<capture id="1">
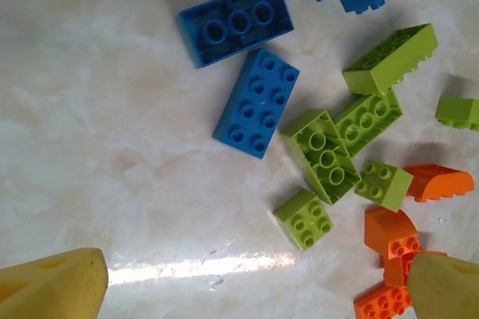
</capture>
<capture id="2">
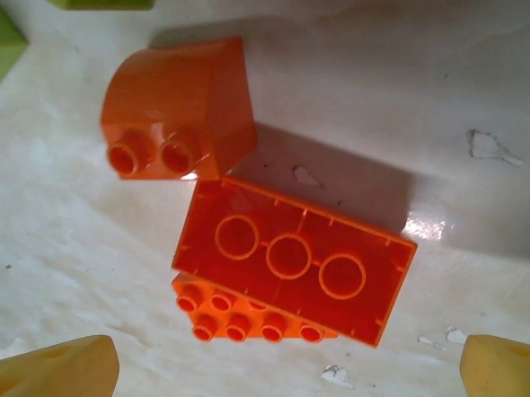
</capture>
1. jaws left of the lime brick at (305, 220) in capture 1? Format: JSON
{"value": true}
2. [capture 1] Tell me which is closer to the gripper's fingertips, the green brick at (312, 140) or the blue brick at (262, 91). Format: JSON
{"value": "blue brick"}
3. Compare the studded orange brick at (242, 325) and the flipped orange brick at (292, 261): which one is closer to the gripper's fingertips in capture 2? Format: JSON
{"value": "flipped orange brick"}
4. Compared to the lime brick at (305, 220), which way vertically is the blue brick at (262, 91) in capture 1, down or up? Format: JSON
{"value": "up"}
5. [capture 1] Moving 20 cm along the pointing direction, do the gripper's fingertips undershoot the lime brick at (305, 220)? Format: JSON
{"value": false}
